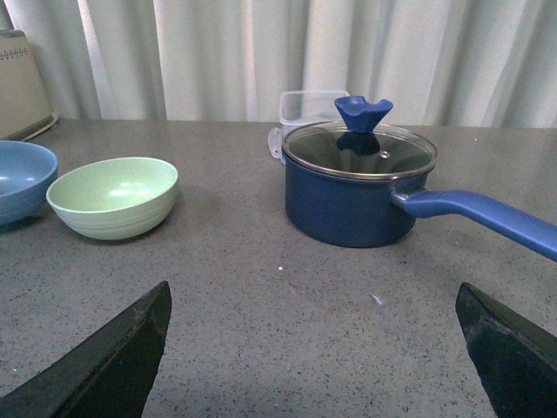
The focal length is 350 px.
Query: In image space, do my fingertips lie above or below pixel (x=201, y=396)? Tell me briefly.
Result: In the image, the fingertips are above pixel (x=201, y=396).
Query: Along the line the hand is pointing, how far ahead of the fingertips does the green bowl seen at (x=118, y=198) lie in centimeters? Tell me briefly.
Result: 31.1 cm from the fingertips.
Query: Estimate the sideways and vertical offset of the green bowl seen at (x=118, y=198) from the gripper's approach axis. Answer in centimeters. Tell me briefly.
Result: It's 21.2 cm to the left and 13.3 cm down.
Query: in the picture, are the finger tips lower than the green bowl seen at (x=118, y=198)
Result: Yes.
